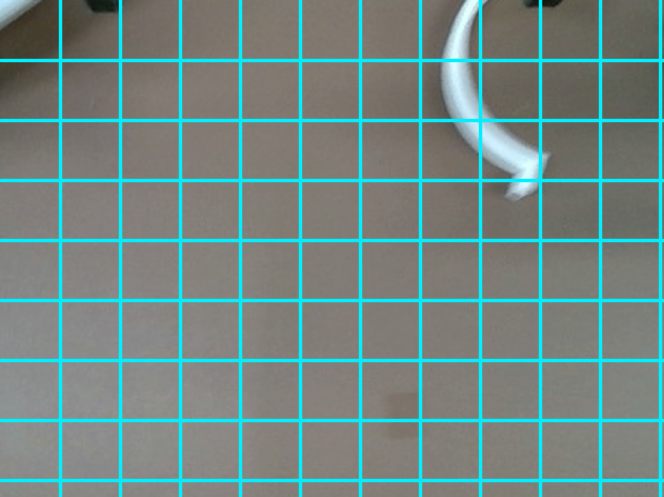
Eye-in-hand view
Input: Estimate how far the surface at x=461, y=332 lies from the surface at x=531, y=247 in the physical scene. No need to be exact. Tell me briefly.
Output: Straight line: 7cm.
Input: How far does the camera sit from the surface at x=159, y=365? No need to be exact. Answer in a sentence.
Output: That's 46cm.
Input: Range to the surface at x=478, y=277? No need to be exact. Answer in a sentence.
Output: Its depth is about 47cm.
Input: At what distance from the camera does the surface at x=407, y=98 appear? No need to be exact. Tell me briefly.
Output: Around 48cm.
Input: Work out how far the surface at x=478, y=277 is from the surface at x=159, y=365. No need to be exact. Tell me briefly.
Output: Best guess: 23cm.
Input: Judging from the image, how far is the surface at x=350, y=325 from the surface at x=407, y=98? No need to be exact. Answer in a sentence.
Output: I get 17cm.
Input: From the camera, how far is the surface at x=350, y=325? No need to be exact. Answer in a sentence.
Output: The camera is 46cm from the surface at x=350, y=325.
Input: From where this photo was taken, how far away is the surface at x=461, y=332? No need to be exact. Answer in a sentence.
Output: It's 46cm away.
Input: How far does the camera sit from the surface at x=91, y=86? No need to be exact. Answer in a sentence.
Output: Its depth is about 49cm.
